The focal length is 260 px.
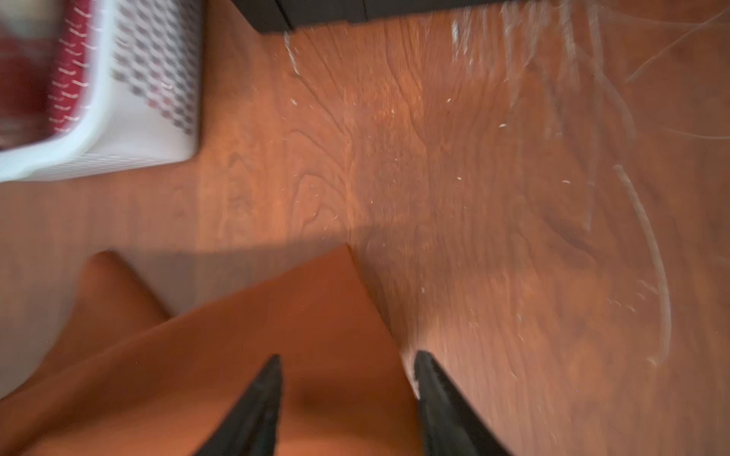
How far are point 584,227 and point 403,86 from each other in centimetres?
16.1

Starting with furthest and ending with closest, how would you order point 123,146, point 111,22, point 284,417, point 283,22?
point 283,22
point 123,146
point 111,22
point 284,417

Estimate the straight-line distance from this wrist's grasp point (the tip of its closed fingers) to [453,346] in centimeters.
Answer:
11.2

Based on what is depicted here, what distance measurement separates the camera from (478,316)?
179 millimetres

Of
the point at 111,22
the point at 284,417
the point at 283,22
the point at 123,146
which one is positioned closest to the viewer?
the point at 284,417

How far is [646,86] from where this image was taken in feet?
0.566

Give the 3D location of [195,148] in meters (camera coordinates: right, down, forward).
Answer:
(-0.149, -0.068, 0.240)

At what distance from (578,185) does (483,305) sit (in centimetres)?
10.1

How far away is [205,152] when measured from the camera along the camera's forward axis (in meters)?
0.242

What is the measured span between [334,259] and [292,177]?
2.99 inches

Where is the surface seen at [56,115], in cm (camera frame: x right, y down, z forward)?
(-24.4, -8.4, 20.8)

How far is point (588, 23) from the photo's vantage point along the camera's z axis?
183 millimetres

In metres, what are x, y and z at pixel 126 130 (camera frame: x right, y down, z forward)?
(-0.156, -0.061, 0.174)

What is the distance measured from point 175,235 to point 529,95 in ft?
1.035

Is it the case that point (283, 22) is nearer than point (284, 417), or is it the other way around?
point (284, 417)

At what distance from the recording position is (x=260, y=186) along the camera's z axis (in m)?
0.226

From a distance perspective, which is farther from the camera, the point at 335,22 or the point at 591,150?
the point at 335,22

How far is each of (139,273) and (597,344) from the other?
14.53 inches

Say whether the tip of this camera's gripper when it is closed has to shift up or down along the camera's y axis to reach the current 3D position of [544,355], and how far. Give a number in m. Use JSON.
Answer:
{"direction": "down", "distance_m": 0.029}

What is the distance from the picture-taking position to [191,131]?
9.14 inches

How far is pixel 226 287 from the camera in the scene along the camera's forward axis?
8.74 inches

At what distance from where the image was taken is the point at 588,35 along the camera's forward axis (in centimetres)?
18.3

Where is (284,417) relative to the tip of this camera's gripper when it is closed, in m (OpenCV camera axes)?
(-0.029, 0.023, 0.009)

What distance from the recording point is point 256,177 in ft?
0.747

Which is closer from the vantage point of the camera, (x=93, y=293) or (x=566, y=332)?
(x=566, y=332)

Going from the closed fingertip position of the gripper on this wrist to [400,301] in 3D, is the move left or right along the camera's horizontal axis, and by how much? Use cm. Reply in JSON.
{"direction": "right", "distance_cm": 3.3}

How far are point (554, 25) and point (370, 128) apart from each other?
15.0 cm
